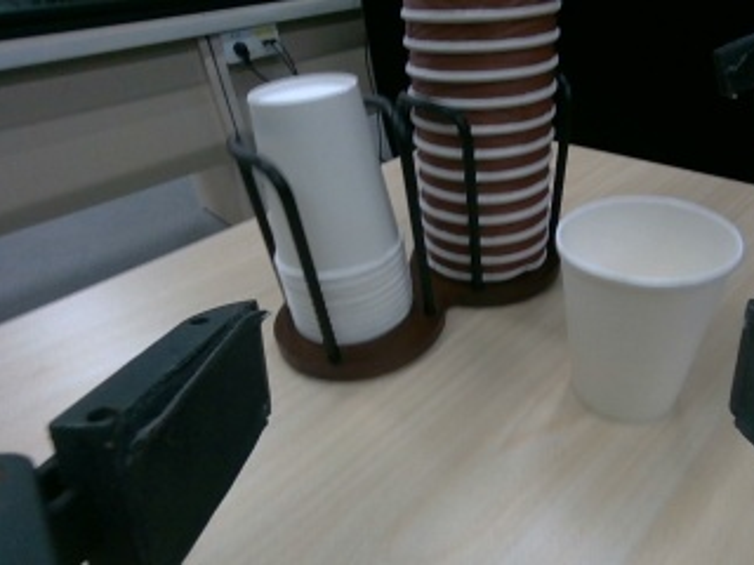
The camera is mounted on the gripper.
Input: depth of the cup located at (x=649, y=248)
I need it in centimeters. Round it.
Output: 25 centimeters
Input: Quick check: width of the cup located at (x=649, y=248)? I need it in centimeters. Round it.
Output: 7 centimeters
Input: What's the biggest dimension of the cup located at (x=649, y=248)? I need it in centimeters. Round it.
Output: 11 centimeters
